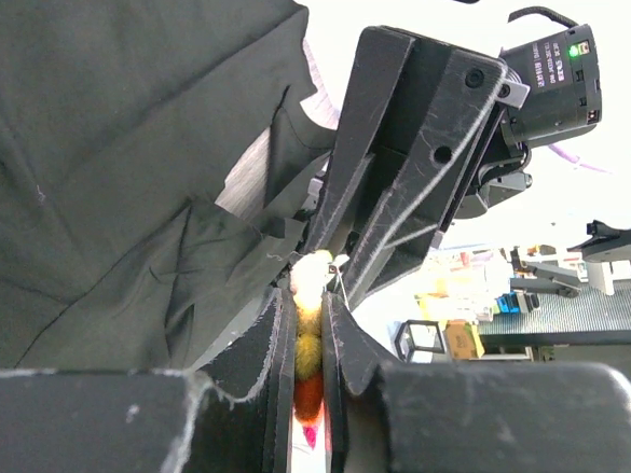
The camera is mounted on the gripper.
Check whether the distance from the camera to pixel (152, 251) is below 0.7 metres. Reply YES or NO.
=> YES.
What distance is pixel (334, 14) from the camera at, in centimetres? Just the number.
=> 64.2
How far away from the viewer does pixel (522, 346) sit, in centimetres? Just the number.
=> 429.6
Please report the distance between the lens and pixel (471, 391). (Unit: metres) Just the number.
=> 0.033
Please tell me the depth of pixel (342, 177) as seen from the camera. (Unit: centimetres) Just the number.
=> 17.5
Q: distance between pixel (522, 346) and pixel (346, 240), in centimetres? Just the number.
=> 474.4
